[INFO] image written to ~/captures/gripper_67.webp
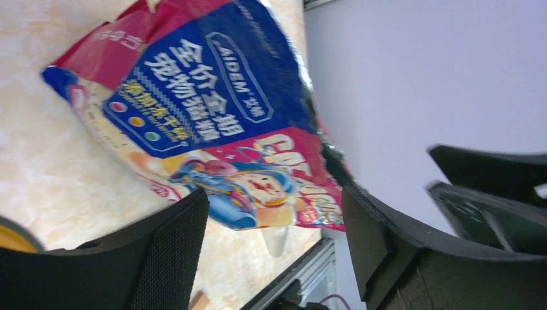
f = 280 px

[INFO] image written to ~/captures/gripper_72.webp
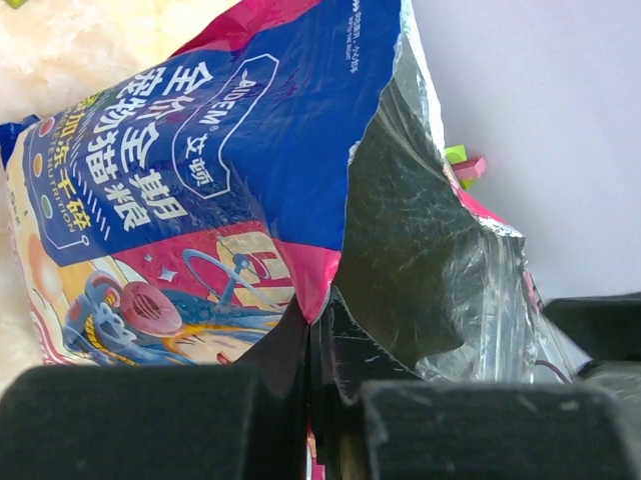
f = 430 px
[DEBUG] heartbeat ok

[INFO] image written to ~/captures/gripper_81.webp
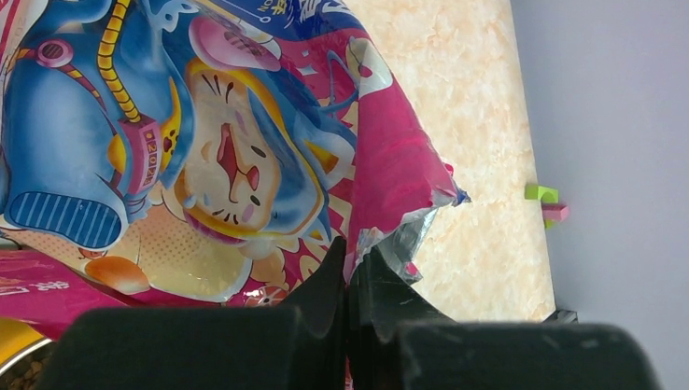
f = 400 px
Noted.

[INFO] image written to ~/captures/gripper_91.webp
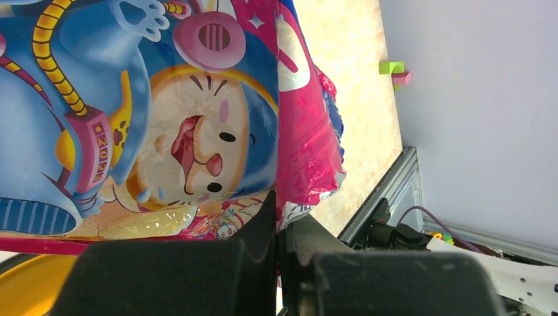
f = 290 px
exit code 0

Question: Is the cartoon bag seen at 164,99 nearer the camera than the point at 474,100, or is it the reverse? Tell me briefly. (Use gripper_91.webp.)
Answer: The cartoon bag seen at 164,99 is nearer the lens.

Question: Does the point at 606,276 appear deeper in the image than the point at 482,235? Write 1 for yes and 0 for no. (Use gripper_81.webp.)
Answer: 1

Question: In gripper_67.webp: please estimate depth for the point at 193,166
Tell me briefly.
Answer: About 11.3 inches.

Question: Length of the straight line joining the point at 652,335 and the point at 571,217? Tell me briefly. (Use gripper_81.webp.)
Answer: roughly 10.0 inches

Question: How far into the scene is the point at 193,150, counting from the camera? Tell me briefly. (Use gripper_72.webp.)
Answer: Roughly 6.0 inches.

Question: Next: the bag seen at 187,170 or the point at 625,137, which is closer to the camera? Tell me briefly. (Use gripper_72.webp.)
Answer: That would be the bag seen at 187,170.

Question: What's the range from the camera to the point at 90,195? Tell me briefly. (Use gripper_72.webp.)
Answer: Estimated at 8.0 inches.

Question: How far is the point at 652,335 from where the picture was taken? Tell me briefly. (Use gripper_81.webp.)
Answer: Roughly 28.7 inches.

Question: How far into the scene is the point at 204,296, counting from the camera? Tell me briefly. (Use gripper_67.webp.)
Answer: It's roughly 19.8 inches from the lens.

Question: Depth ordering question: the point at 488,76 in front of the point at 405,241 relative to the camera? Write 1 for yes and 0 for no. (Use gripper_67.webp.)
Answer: 0

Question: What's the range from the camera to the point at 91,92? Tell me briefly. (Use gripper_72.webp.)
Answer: It's roughly 15.2 inches from the lens.

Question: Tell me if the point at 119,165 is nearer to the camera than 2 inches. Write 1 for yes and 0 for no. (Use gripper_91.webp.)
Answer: 0

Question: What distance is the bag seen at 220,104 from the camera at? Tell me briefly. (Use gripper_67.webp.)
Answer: The depth is 8.9 inches.

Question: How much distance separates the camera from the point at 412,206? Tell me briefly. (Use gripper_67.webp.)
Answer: I'd say 29.9 inches.

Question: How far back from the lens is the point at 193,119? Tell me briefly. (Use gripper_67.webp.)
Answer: Maybe 9.5 inches.

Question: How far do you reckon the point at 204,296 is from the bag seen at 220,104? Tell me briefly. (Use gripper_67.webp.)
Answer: Straight line: 16.4 inches.

